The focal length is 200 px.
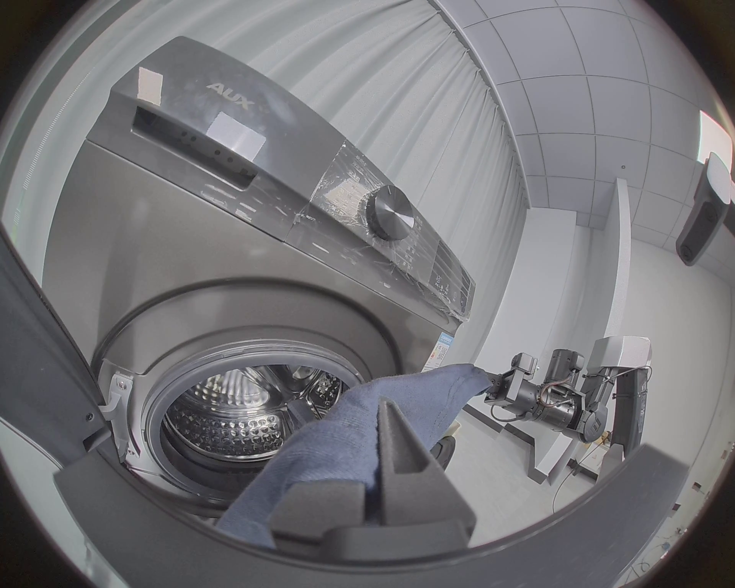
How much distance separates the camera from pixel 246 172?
0.406 ft

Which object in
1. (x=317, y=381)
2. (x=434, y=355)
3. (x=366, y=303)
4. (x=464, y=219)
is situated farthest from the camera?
(x=464, y=219)

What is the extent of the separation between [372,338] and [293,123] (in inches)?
9.99

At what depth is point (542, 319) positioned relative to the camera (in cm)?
186.2

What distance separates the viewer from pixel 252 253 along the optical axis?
147 millimetres

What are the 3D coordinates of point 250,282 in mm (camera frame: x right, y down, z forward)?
(-101, -9, 157)

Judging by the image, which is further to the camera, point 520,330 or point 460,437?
point 520,330

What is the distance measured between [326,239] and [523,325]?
2.66 m

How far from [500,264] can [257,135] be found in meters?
2.37

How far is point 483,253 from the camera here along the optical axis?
5.167 ft

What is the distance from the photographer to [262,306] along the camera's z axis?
17.2 cm

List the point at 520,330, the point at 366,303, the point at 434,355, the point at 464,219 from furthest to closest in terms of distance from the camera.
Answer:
the point at 520,330
the point at 464,219
the point at 434,355
the point at 366,303

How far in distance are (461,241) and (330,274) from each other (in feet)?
4.47

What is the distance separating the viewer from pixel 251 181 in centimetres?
12.8

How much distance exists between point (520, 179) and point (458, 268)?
2790 mm

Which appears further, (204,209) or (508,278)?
(508,278)

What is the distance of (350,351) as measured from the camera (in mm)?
252

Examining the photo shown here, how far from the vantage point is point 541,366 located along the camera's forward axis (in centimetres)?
170.9

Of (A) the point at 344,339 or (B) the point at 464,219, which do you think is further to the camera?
(B) the point at 464,219

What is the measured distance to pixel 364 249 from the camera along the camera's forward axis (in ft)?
0.67

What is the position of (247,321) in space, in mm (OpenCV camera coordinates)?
(-113, 26, 168)

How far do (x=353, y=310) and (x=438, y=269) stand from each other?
0.15m

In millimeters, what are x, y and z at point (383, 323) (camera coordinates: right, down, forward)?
(20, 39, 254)
